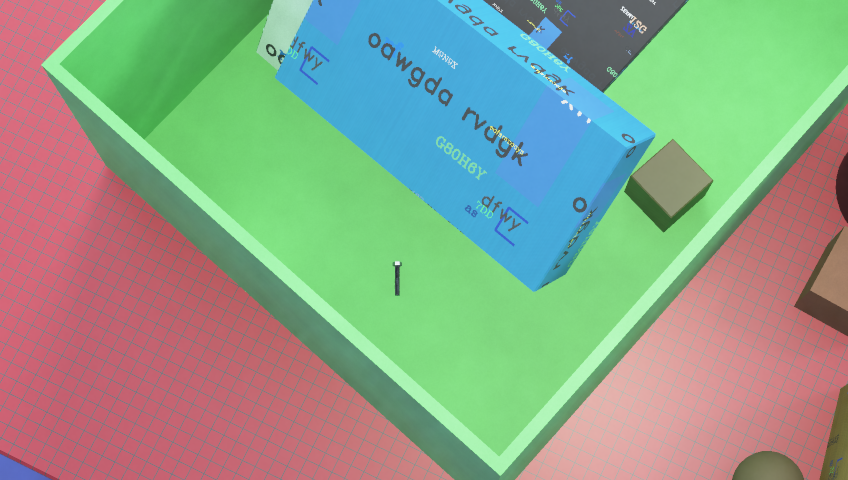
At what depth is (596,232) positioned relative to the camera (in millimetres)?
972

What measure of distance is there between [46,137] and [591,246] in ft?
1.073

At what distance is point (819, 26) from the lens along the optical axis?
100.4 cm

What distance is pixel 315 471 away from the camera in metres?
0.942

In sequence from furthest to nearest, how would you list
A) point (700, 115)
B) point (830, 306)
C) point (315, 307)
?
point (700, 115) > point (830, 306) > point (315, 307)

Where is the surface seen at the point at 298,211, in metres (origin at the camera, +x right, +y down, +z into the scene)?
(-0.073, -0.017, 0.976)

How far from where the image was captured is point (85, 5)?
101.2 cm

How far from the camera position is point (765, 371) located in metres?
0.955

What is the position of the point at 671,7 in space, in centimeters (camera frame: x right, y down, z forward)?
(12.3, -11.5, 83.2)

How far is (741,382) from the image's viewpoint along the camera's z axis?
95.3 cm

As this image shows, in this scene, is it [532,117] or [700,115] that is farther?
[700,115]

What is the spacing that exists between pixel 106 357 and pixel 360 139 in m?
0.217

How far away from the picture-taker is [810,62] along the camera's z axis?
99.8 centimetres

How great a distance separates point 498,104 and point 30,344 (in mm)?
328

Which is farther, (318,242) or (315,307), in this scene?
(318,242)

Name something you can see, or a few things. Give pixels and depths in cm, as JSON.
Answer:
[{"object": "box", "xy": [470, 122], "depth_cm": 81.7}]

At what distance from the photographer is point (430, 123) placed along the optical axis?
829 millimetres

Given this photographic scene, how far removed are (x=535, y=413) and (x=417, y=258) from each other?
0.112m
